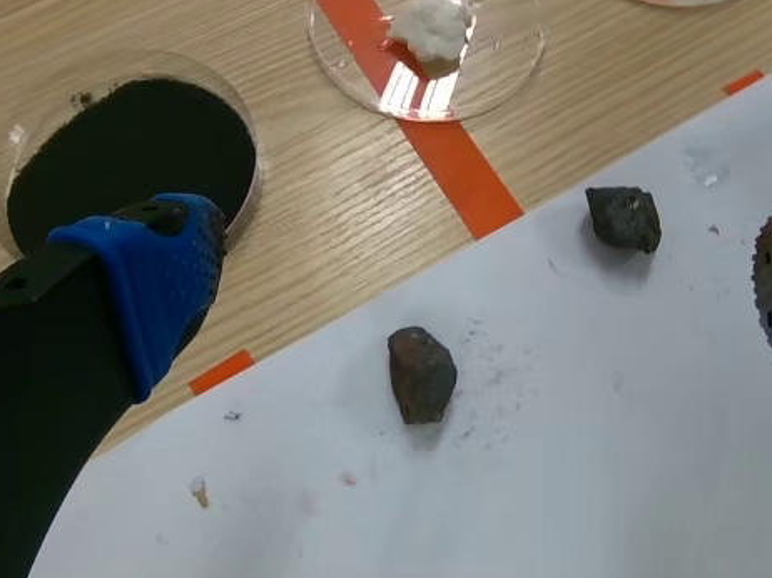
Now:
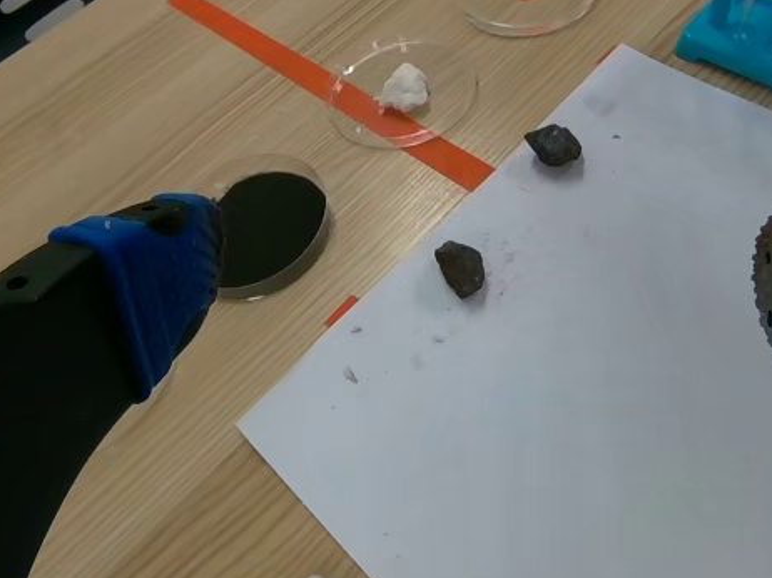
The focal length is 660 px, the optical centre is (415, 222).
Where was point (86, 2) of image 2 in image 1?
out of view
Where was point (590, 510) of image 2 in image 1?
out of view
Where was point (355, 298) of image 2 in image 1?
[248, 357]
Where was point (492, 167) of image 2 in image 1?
[519, 209]
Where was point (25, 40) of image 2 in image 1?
out of view
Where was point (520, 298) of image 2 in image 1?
[491, 452]
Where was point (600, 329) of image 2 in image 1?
[589, 552]
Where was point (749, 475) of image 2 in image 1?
out of view
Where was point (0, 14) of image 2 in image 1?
out of view
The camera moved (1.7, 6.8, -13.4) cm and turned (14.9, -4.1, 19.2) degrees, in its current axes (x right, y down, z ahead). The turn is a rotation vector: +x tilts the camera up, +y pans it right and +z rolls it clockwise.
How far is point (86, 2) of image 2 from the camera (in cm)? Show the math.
Match in image 1: out of view, so can't triangulate
Estimated depth ≈ 109.4 cm
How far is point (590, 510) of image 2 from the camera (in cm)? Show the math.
Match in image 1: out of view, so can't triangulate
Estimated depth ≈ 24.8 cm
